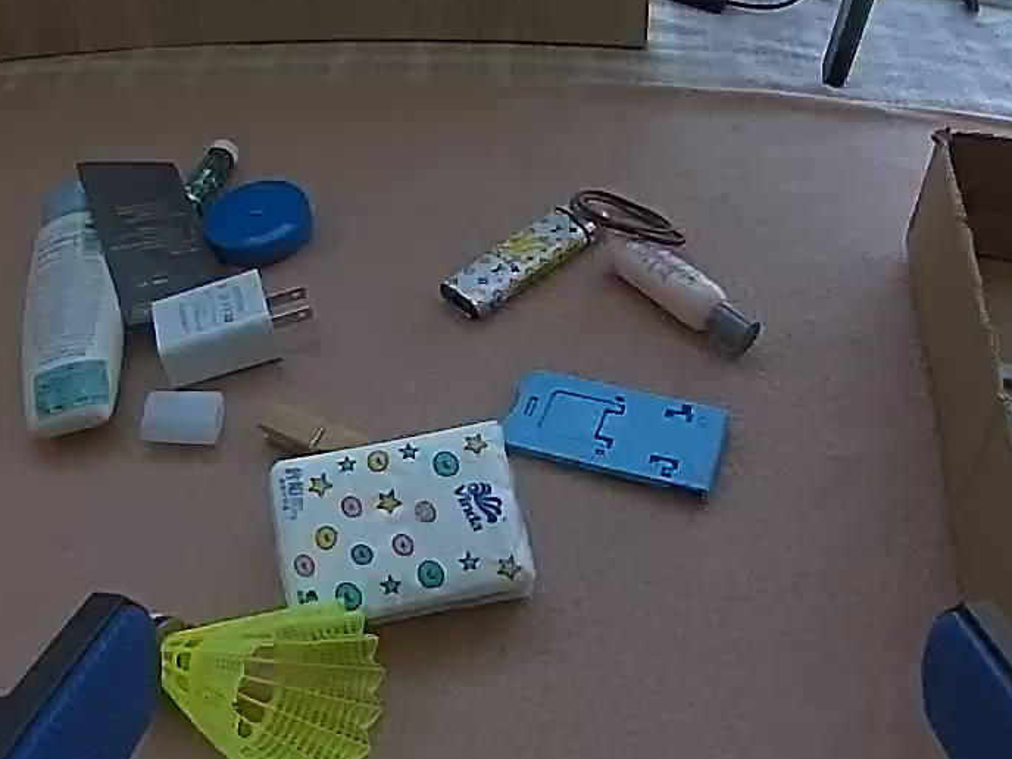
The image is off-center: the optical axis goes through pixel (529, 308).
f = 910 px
What would the coordinates of the yellow shuttlecock be in the camera's reference frame (x right, y down, z forward), in mm?
-79, 107, 253

so where's the tissue pack relative to the camera? x, y, z please, in mm, axes x right, y down, z forward.
-41, 57, 265

